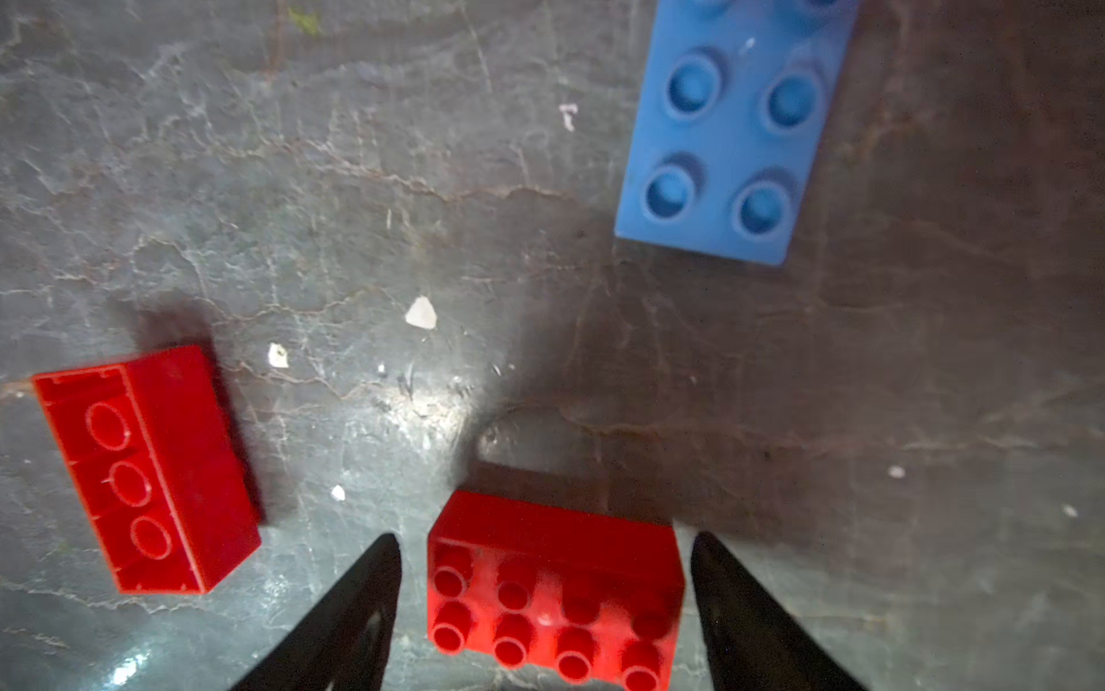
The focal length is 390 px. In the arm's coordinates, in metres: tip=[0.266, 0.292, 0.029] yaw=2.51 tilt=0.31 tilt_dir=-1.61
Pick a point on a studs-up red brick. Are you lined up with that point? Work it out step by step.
Studs-up red brick: at (556, 592)
Spot straight below the gripper: (548, 559)
Offset right in the picture ≈ 0.003 m
Offset up in the picture ≈ -0.005 m
Picture right, in the arm's axes = (cos(yaw), sin(yaw)) = (cos(2.51), sin(2.51)) = (-0.807, 0.590)
Picture up, in the arm's axes = (-sin(yaw), cos(yaw)) = (-0.590, -0.807)
Move = offset right × picture right + offset up × picture up = 0.003 × (-0.807, 0.590) + (-0.005) × (-0.590, -0.807) = (0.001, 0.006) m
New position = tip + move = (0.266, 0.292) + (0.001, 0.006) = (0.267, 0.298) m
Length of the move = √(0.001² + 0.006²) = 0.006 m
Lined up (within 0.02 m)? 0.006 < 0.02, so yes
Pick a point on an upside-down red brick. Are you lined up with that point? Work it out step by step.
Upside-down red brick: at (149, 473)
Spot straight below the gripper: (548, 559)
Offset right in the picture ≈ -0.109 m
Offset up in the picture ≈ 0.014 m
Picture right, in the arm's axes = (cos(yaw), sin(yaw)) = (cos(2.51), sin(2.51)) = (-0.807, 0.590)
Picture up, in the arm's axes = (-sin(yaw), cos(yaw)) = (-0.590, -0.807)
Move = offset right × picture right + offset up × picture up = -0.109 × (-0.807, 0.590) + 0.014 × (-0.590, -0.807) = (0.080, -0.076) m
New position = tip + move = (0.266, 0.292) + (0.080, -0.076) = (0.346, 0.216) m
Length of the move = √(0.080² + (-0.076)²) = 0.110 m
Lined up (within 0.02 m)? 0.110 ≥ 0.02, so no
